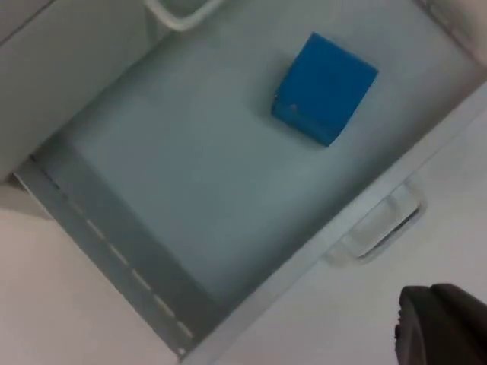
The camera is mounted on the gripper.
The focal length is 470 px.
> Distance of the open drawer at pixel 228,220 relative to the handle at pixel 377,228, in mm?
108 millimetres
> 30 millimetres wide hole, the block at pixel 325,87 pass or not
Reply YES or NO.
NO
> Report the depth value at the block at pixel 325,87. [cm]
30.5 centimetres
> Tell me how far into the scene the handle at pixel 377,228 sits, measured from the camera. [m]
0.339 metres
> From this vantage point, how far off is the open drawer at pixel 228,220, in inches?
13.4 inches
